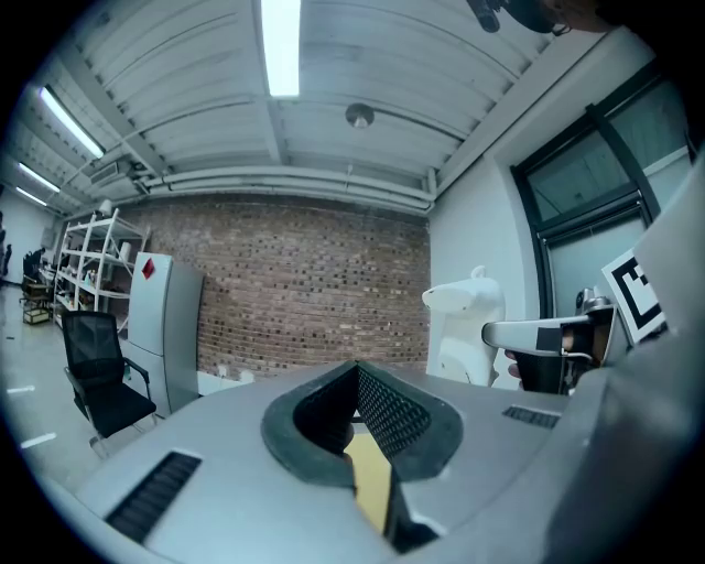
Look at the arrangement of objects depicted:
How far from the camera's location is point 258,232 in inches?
64.06

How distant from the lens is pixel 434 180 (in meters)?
1.585

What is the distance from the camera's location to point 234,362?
4.522 ft

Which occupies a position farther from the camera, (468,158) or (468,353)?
(468,158)

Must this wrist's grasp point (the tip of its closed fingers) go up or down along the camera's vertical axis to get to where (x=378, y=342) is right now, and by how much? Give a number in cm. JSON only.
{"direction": "down", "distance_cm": 60.3}

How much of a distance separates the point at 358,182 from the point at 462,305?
5.389ft

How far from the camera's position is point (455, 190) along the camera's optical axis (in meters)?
1.503

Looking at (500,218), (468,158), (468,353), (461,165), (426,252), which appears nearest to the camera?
(468,353)

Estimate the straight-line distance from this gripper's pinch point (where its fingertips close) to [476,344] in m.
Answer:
0.129

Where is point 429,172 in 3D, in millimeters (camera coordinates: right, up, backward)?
(853, 1217, -1597)

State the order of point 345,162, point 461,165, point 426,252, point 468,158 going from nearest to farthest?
point 468,158, point 461,165, point 345,162, point 426,252

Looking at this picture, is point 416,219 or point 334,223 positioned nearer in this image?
point 334,223

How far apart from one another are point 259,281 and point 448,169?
7.498 ft

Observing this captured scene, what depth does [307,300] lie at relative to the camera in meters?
1.619

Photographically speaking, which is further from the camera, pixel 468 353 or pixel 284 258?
pixel 284 258

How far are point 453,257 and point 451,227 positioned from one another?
33.2cm

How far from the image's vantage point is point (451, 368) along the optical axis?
0.167 meters

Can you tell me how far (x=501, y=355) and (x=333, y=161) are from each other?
2.365 metres

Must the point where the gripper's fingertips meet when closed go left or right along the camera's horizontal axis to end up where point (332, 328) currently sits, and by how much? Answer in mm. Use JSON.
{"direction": "left", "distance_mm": 224}

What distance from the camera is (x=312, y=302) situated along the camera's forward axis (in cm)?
162.3

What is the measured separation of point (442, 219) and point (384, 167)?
0.889 meters

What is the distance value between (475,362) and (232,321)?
75.24 inches

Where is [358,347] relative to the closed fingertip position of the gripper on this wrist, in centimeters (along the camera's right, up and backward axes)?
(4.2, -64.4, -152.0)

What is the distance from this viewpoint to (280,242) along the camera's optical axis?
1655 mm

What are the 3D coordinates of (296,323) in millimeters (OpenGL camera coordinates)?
(-561, -433, -1565)

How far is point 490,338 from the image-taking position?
0.425 ft

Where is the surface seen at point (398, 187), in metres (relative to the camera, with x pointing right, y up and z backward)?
(0.443, 0.916, -1.503)
